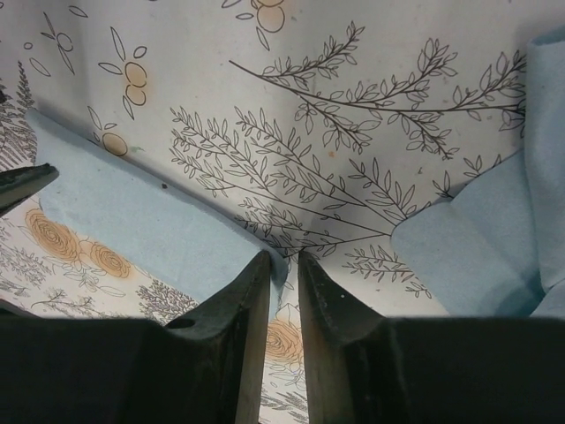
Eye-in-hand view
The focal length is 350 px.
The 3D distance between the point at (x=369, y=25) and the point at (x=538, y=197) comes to 0.069 m.
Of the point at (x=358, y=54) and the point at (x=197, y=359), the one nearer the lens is the point at (x=197, y=359).
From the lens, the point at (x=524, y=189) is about 0.105 m away.
